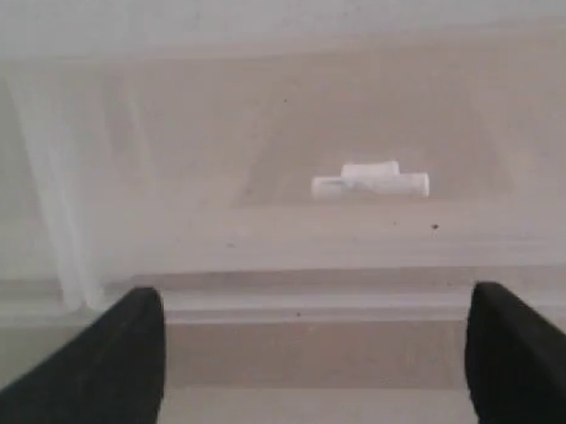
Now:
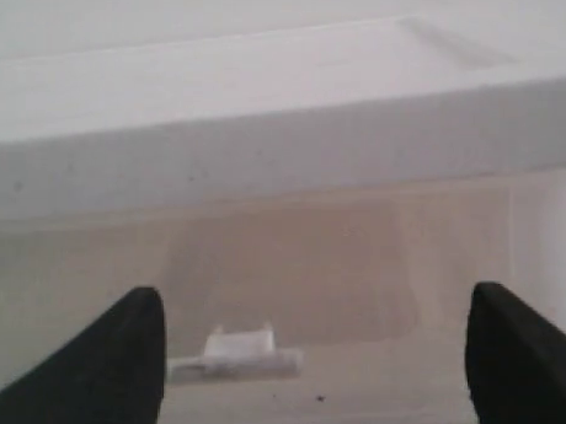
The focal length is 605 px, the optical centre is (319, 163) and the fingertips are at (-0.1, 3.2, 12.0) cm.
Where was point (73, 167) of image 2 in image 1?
out of view
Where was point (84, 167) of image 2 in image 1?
out of view
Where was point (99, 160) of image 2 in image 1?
out of view
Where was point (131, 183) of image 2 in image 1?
[291, 16]
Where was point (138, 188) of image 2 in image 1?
[297, 21]
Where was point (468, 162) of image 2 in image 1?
out of view
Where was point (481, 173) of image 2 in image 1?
out of view
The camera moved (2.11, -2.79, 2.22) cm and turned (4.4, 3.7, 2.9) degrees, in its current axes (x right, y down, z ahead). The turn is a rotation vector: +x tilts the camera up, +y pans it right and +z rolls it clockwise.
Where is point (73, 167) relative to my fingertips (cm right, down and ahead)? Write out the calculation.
Same point in image 1: out of view, so can't triangulate
Estimated depth ≈ 12.5 cm
Right of the camera = (x − centre x) × depth ÷ focal length = (73 − 319) × 12.5 ÷ 605 = -5.1 cm
Down from the camera = (y − centre y) × depth ÷ focal length = (167 − 163) × 12.5 ÷ 605 = 0.1 cm
From the fingertips = (right, down, depth) − fingertips = (-5.1, 0.1, 12.5) − (-0.1, 3.2, 12.0) = (-5.0, -3.1, 0.5) cm
If I closed now, would that point be between the fingertips? no
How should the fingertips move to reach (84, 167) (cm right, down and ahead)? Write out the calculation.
Same point in image 1: out of view, so can't triangulate
Estimated depth ≈ 12.5 cm
Right of the camera = (x − centre x) × depth ÷ focal length = (84 − 319) × 12.5 ÷ 605 = -4.9 cm
Down from the camera = (y − centre y) × depth ÷ focal length = (167 − 163) × 12.5 ÷ 605 = 0.1 cm
From the fingertips = (right, down, depth) − fingertips = (-4.9, 0.1, 12.5) − (-0.1, 3.2, 12.0) = (-4.8, -3.1, 0.5) cm
If I closed now, would that point be between the fingertips? no
